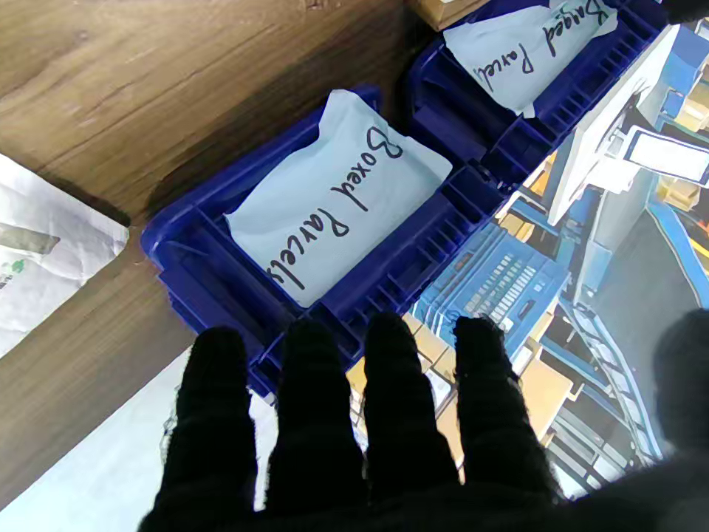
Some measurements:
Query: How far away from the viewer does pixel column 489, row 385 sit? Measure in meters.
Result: 0.105 m
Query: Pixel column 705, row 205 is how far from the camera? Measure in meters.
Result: 0.606 m
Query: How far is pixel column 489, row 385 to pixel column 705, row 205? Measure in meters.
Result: 0.744 m
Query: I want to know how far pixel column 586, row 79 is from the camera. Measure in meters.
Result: 0.308 m
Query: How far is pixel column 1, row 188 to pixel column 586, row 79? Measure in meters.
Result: 0.370 m
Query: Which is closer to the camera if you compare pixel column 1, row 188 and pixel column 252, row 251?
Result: Pixel column 1, row 188
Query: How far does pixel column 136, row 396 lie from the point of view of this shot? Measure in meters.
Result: 0.467 m
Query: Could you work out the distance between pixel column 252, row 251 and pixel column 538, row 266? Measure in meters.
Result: 0.441 m
